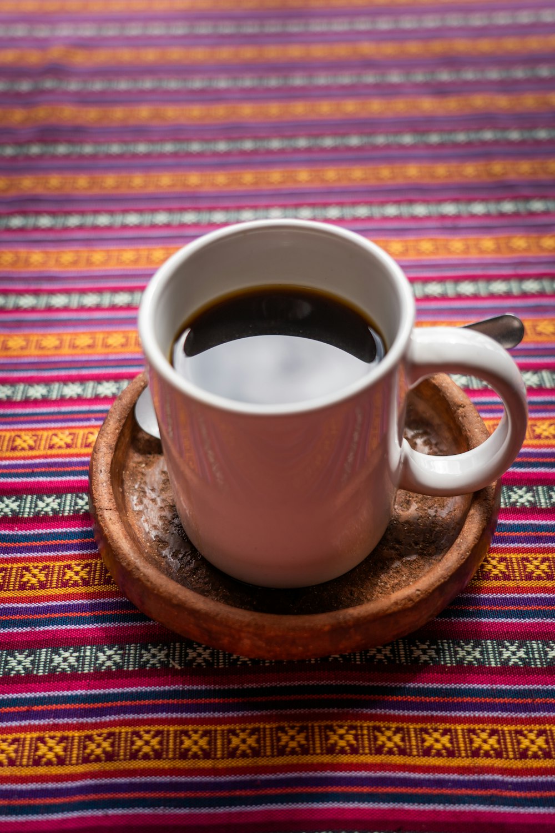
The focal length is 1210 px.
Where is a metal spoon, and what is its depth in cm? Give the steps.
Position in the image: (488, 326)
Edge pixels: (135, 416), (521, 323)
Apparent size = √((521 - 135)² + (416 - 323)²) = 397 px
Physical size ≈ 14.0 cm
Distance = focal length · physical size / apparent size = 1210 · 14.0 / 397 = 42.7 cm
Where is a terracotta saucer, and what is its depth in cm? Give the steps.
Position in the image: (289, 614)
Edge pixels: (100, 547), (489, 541)
Apparent size = √((489 - 100)² + (547 - 541)²) = 389 px
Physical size ≈ 12.4 cm
Distance = focal length · physical size / apparent size = 1210 · 12.4 / 389 = 38.6 cm
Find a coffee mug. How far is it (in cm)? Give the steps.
Position in the image: (321, 443)
Edge pixels: (248, 223), (358, 563)
Apparent size = √((358 - 248)² + (563 - 223)²) = 357 px
Physical size ≈ 10.7 cm
Distance = focal length · physical size / apparent size = 1210 · 10.7 / 357 = 36.3 cm
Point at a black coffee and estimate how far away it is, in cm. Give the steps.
Position in the image: (276, 346)
Edge pixels: (171, 351), (383, 341)
Apparent size = √((383 - 171)² + (351 - 341)²) = 212 px
Physical size ≈ 6.7 cm
Distance = focal length · physical size / apparent size = 1210 · 6.7 / 212 = 38.2 cm
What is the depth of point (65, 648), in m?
0.398
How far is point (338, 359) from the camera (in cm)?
38.1
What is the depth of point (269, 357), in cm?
38.3
